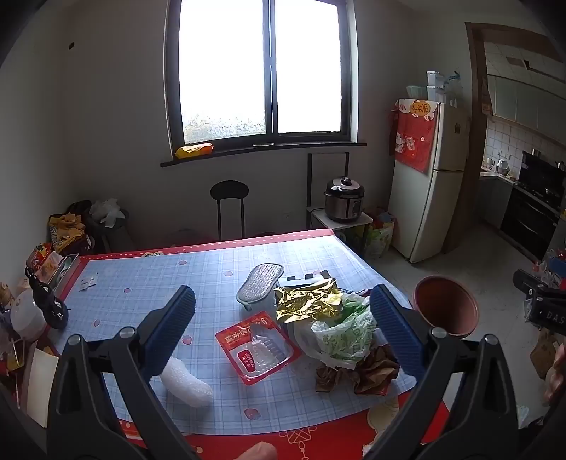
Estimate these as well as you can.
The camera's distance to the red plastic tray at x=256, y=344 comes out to 39.9 centimeters.
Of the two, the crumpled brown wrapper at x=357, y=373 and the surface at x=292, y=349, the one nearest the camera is the crumpled brown wrapper at x=357, y=373.
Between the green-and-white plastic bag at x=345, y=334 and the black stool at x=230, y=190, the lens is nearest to the green-and-white plastic bag.
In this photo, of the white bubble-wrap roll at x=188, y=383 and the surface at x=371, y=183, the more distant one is the surface at x=371, y=183.
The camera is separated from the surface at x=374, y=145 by 170.0 centimeters.
